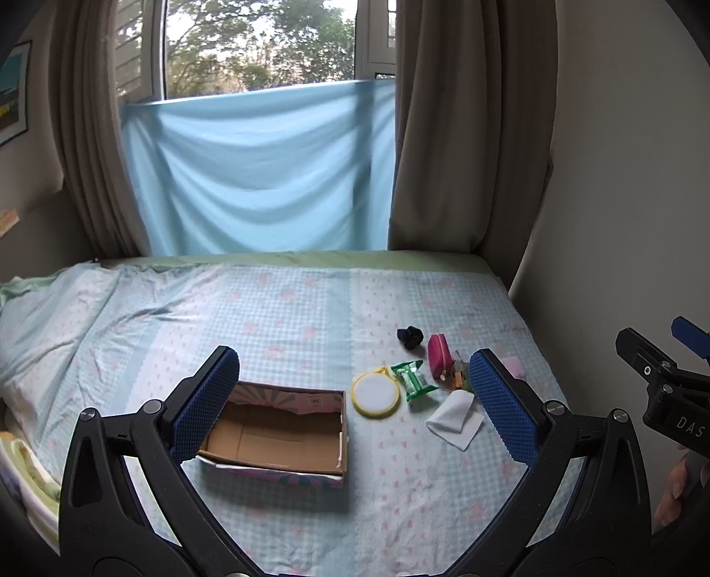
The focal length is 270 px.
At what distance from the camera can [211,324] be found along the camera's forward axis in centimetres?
71.7

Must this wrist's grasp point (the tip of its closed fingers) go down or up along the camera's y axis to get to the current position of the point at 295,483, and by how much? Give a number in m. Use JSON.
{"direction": "down", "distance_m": 0.365}

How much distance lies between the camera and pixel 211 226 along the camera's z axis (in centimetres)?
115.1

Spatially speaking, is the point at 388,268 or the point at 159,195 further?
the point at 159,195

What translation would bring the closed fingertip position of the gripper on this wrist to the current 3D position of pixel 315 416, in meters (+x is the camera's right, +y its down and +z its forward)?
(-0.084, 0.269, 0.390)

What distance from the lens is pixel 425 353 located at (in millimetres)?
665

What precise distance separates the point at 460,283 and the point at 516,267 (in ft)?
1.127

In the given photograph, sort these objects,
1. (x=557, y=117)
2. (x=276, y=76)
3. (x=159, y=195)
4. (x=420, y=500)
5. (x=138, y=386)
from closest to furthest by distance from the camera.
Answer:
(x=420, y=500)
(x=138, y=386)
(x=557, y=117)
(x=276, y=76)
(x=159, y=195)

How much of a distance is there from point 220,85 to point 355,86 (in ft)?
1.790

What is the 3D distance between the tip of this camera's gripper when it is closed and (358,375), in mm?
527

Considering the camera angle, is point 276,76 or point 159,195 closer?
point 276,76

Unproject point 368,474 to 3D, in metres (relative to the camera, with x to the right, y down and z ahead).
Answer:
(0.025, 0.391, 0.427)

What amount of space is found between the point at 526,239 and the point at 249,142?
1.165 metres

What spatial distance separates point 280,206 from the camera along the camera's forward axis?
1.122 metres

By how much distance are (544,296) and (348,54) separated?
1164 mm

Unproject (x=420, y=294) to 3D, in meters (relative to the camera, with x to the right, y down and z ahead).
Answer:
(0.202, 0.066, 0.834)

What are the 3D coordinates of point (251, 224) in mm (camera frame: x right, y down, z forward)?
(-466, -222, 1159)

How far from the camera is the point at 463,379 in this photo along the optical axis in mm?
580

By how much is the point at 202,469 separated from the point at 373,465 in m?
0.357

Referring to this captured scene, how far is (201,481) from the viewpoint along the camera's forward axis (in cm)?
36.7

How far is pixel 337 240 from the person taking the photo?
4.100 ft

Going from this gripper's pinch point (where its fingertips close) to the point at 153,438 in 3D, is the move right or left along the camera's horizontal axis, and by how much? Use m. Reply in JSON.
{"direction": "left", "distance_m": 0.056}

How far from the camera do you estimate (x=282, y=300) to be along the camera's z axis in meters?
0.806

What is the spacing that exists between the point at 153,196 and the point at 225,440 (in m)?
1.162

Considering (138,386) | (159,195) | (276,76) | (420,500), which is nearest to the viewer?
(420,500)

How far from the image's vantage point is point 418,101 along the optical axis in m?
0.695
